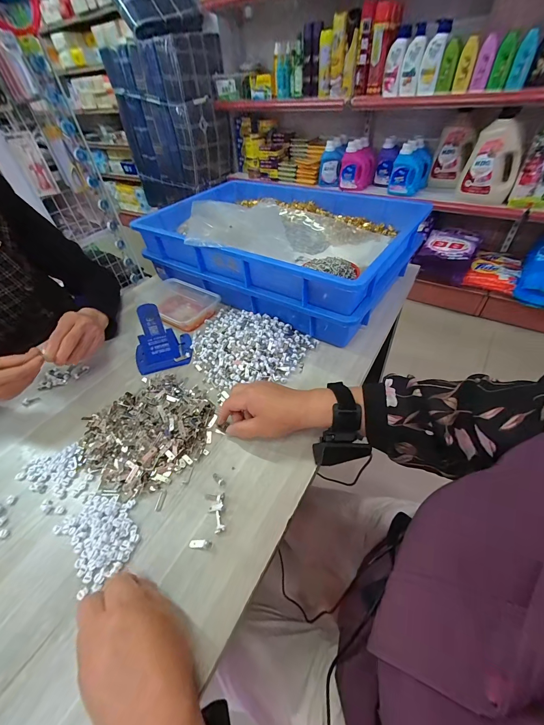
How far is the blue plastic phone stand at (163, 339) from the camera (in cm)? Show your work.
Edge pixels: (147, 303), (147, 375)
Physical span: about 12.8 cm
Span in the image = 375 - 303 = 72 px
Focal length: about 290 px
Distance from the camera = focal length * physical span / span in the image = 290 * 12.8 / 72 = 51.6 cm
